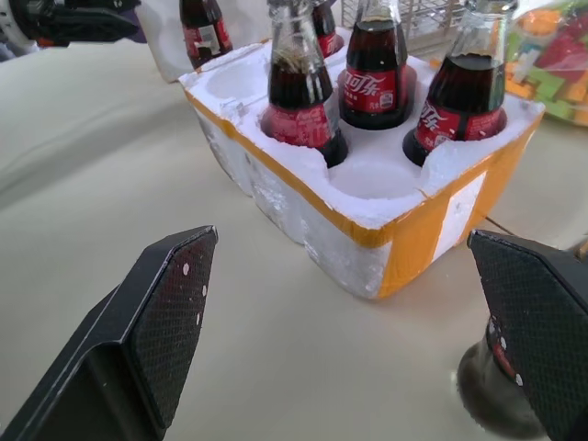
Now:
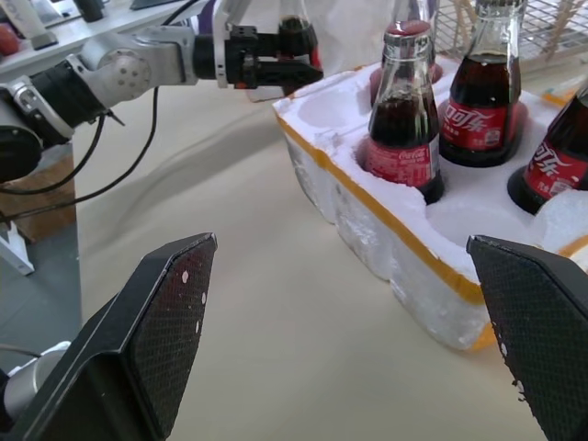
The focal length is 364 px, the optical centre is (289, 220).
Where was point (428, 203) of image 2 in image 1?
[331, 164]
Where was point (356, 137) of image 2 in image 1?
[261, 106]
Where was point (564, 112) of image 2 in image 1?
[439, 71]
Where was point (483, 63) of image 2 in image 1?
[371, 29]
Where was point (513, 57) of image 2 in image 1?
[397, 23]
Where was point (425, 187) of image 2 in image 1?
[327, 148]
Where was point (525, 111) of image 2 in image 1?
[414, 75]
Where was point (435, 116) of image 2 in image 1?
[327, 76]
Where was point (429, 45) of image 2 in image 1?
[310, 6]
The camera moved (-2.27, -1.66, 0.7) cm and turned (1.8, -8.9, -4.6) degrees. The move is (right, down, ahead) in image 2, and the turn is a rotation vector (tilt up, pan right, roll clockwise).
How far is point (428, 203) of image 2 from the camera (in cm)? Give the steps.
Match in image 1: (331, 164)
Lens distortion: small
Without the rotation = (331, 164) rotated by (-1.8, 8.9, 4.6) degrees = (394, 180)
Disparity in x = 394 - 428 = -34 px
Pixels from centre = 394 - 289 = 105 px
Depth = (focal length * move right - pixels from centre * move ahead) / disparity = (364 * (-2.27) - 105 * 0.7) / (-34) = (-826.28 - 73.5) / (-34) = -899.78 / (-34) = 26.5 cm
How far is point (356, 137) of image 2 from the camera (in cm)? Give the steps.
Match in image 1: (261, 106)
Lens distortion: small
Without the rotation = (261, 106) rotated by (-1.8, 8.9, 4.6) degrees = (326, 119)
Disparity in x = 326 - 356 = -30 px
Pixels from centre = 326 - 289 = 37 px
Depth = (focal length * move right - pixels from centre * move ahead) / disparity = (364 * (-2.27) - 37 * 0.7) / (-30) = (-826.28 - 25.9) / (-30) = -852.18 / (-30) = 28.4 cm
